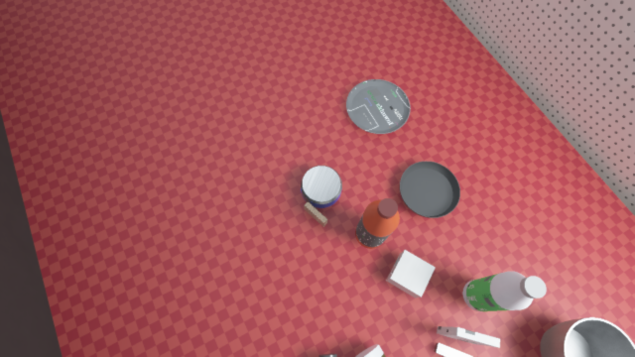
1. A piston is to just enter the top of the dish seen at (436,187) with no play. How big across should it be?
12.2 cm
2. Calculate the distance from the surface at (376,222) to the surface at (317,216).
15.5 cm
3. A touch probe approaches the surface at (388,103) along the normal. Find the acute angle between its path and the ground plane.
90°
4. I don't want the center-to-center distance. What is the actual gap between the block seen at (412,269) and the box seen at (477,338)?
6.1 cm
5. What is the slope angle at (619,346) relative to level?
86°
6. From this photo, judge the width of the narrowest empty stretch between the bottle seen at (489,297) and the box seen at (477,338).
4.5 cm
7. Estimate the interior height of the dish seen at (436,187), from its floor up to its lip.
1.8 cm
